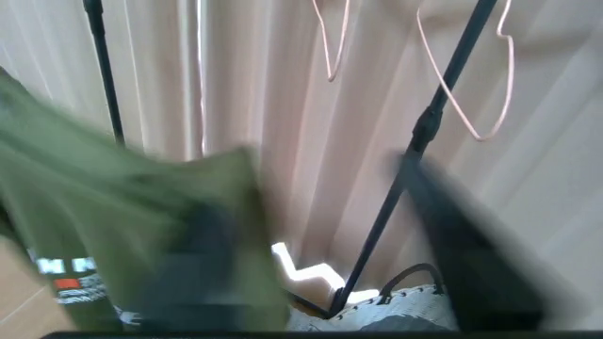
1. Tell me how far into the scene the point at x=577, y=41 sits, measured from the camera. Tell me briefly.
Around 53.6 cm.
2. I'm wondering how far the point at x=349, y=320 is from the point at x=488, y=209. Tell me briefly.
48.3 cm or so.
3. Camera-to-point at x=495, y=24 range? Tell me briefly.
Roughly 54.9 cm.
4. From the point at x=577, y=41, how far is the point at x=282, y=49? Tell me briefly.
Roughly 53.5 cm in a straight line.
5. Distance of the point at x=282, y=49 from the lens? Tell me briefly.
Approximately 66.5 cm.
6. Figure out whether the point at x=528, y=120 or the point at x=488, y=209 is nearer the camera. Tell me briefly.
Pretty sure it's the point at x=528, y=120.
